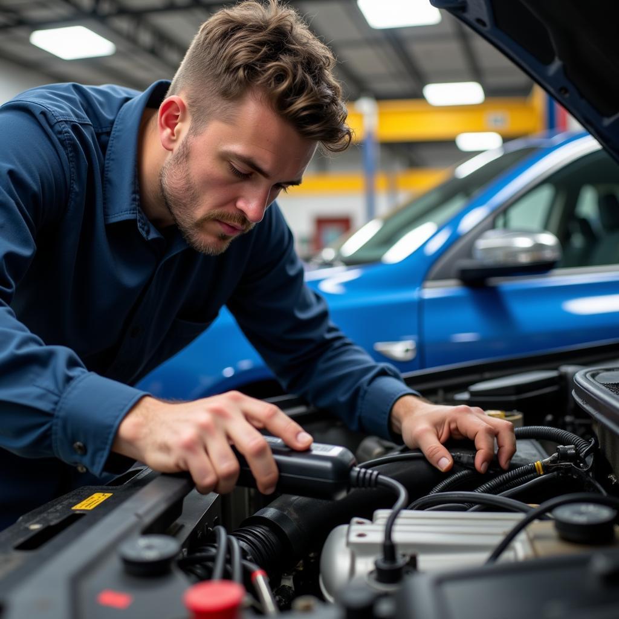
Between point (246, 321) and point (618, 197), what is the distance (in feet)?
6.05

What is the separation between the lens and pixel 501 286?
7.13ft

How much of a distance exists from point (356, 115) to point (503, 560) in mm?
9396

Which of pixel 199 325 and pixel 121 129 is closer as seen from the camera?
pixel 121 129

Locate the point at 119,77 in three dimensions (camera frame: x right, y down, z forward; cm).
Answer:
(-340, -415, 1189)

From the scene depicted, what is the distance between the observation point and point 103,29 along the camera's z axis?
9.12 m

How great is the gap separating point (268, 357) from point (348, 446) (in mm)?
303

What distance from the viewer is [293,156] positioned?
1307 mm

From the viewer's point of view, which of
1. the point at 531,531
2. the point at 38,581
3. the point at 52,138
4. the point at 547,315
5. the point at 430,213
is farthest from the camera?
the point at 430,213

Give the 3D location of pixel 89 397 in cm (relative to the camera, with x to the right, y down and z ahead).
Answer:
(-29, 12, 88)

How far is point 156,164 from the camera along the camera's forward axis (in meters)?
1.41

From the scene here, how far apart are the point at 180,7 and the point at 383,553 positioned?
8.37 m

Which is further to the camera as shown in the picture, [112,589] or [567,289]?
[567,289]

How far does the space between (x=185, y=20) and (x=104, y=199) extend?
865cm

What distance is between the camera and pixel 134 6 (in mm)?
8289

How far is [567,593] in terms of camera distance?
52 centimetres

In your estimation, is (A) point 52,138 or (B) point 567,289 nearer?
(A) point 52,138

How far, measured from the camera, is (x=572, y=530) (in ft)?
2.43

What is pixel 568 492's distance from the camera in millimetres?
1143

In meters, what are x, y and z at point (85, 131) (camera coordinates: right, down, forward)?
(-0.44, -0.35, 1.31)

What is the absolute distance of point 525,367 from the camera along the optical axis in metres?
1.73

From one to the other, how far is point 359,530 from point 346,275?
4.76ft

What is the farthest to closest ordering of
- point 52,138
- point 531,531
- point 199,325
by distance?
1. point 199,325
2. point 52,138
3. point 531,531
